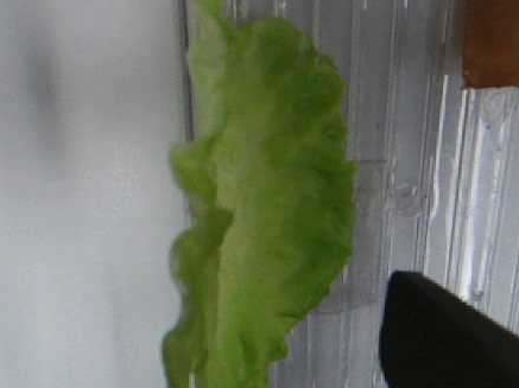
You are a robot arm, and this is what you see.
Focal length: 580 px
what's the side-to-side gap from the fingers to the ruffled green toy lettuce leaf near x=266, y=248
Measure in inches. right 0.9 in
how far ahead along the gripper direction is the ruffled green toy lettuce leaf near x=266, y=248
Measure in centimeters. approximately 4.5 cm
